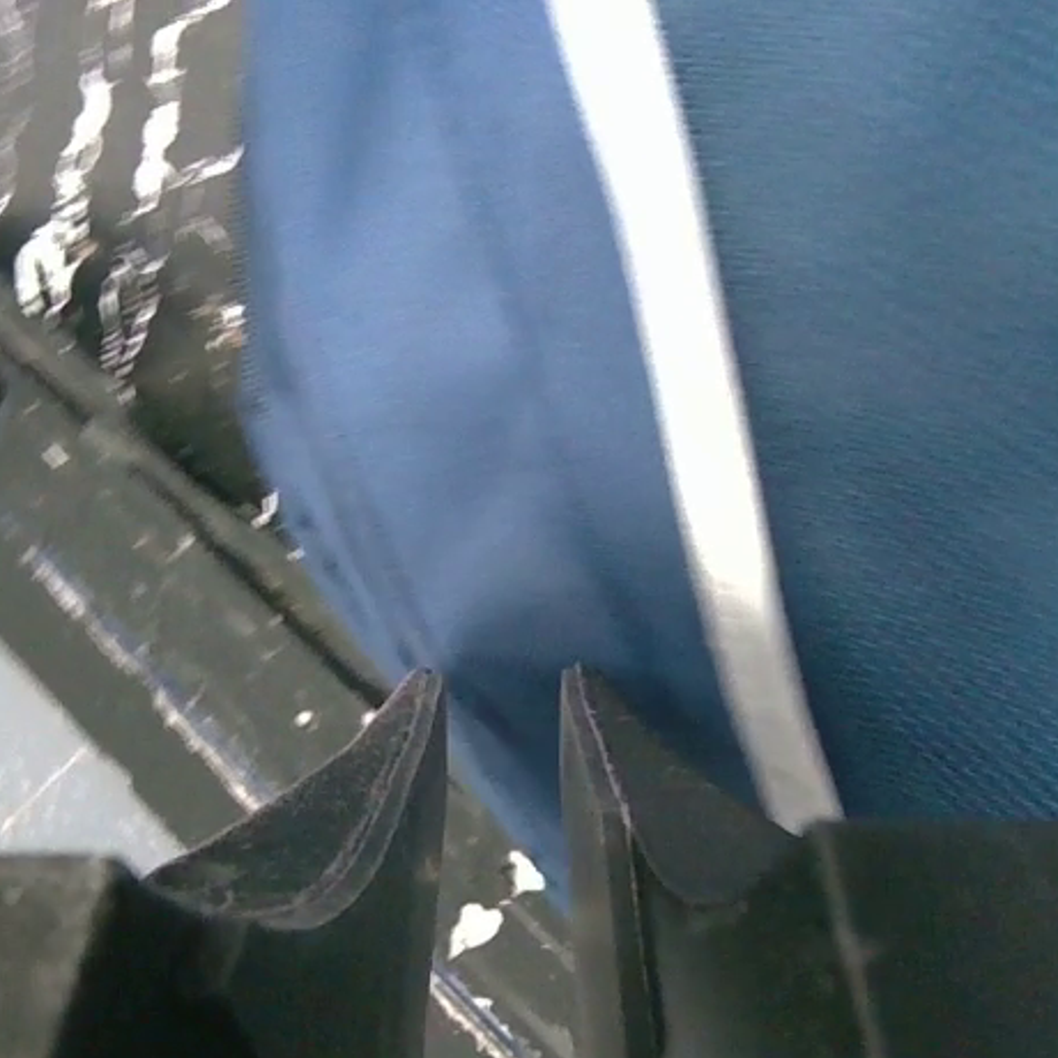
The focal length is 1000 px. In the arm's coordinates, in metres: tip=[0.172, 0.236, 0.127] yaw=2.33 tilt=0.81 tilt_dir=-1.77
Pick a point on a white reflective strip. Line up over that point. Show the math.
White reflective strip: at (663, 290)
Spot straight below the gripper: (526, 641)
Error right in the picture ≈ 0.023 m
Error up in the picture ≈ 0.055 m
Picture right, in the arm's axes = (cos(yaw), sin(yaw)) = (cos(2.33), sin(2.33)) = (-0.688, 0.725)
Picture up, in the arm's axes = (-sin(yaw), cos(yaw)) = (-0.725, -0.688)
Move = error right · picture right + error up · picture up = 0.023 · (-0.688, 0.725) + 0.055 · (-0.725, -0.688) = (-0.056, -0.021) m
New position = tip + move = (0.172, 0.236) + (-0.056, -0.021) = (0.116, 0.215) m
Distance to move = √((-0.056)² + (-0.021)²) = 0.060 m
Lined up before moving (within 0.02 m)? 0.060 ≥ 0.02, so no
